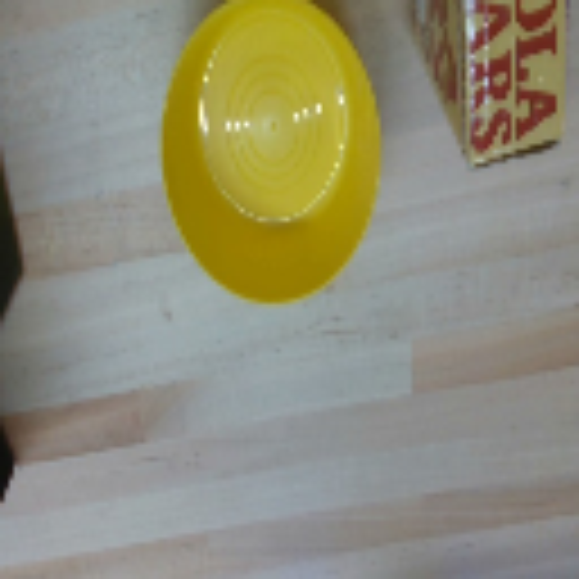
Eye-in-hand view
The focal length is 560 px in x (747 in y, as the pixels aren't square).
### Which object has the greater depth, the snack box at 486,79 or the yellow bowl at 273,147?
yellow bowl

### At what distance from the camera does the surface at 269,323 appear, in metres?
0.354

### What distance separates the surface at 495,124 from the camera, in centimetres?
20.4

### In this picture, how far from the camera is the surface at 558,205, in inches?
13.1

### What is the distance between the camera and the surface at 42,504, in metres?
0.403

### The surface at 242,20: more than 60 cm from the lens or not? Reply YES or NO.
NO

